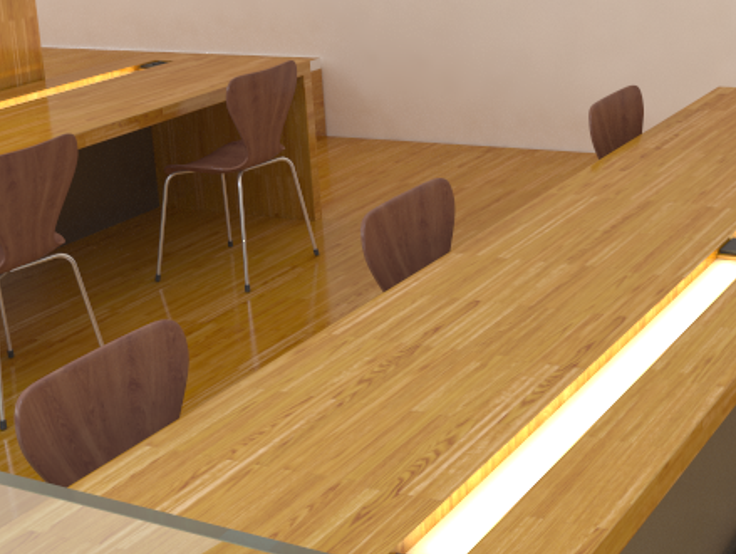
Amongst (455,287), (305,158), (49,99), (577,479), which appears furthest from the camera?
(305,158)

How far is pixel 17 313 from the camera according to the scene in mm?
4882

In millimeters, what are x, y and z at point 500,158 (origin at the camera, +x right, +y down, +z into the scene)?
(572, -511, 6411)

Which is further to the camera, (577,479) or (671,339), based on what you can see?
(671,339)

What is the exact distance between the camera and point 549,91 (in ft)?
21.1

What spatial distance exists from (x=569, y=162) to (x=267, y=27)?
5.60 ft

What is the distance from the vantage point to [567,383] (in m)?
2.36

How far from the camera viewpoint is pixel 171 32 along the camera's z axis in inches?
291

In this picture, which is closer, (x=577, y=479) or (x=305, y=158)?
(x=577, y=479)

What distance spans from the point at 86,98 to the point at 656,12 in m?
2.41

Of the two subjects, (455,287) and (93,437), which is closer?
(93,437)

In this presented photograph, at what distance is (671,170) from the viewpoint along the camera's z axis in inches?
142

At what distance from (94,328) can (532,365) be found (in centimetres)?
207

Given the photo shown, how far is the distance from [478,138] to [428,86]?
33 cm

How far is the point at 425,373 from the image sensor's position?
2.45m

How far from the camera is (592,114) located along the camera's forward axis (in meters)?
3.94

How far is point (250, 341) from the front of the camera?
14.6ft

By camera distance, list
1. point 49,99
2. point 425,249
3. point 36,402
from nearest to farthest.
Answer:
point 36,402, point 425,249, point 49,99

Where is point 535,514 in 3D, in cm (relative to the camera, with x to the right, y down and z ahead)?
(22, 31, 195)

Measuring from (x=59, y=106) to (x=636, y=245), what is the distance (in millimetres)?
2499

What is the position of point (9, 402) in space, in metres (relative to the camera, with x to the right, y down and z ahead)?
(-0.95, 0.33, 4.16)

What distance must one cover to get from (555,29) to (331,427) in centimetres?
433

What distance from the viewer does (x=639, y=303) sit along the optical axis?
2694 millimetres
